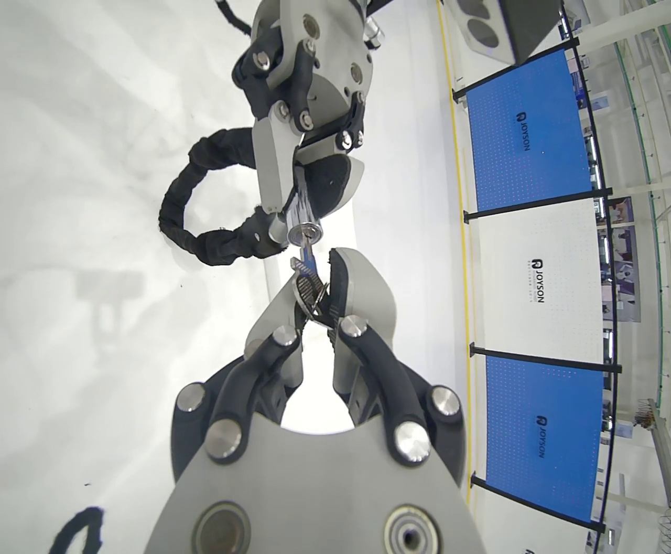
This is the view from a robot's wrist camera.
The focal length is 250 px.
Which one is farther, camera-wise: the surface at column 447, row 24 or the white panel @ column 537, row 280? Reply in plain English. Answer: I think the surface at column 447, row 24.
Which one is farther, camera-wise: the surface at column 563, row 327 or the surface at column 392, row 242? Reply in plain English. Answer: I think the surface at column 563, row 327.
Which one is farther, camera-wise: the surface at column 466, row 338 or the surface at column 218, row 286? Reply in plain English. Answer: I think the surface at column 466, row 338.
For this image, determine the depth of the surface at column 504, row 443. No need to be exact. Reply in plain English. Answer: Around 2.6 m.
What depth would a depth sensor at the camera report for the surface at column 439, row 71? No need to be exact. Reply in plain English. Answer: It's 2.7 m away.
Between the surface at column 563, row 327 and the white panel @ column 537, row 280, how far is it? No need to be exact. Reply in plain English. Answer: Estimated: 0.5 m.
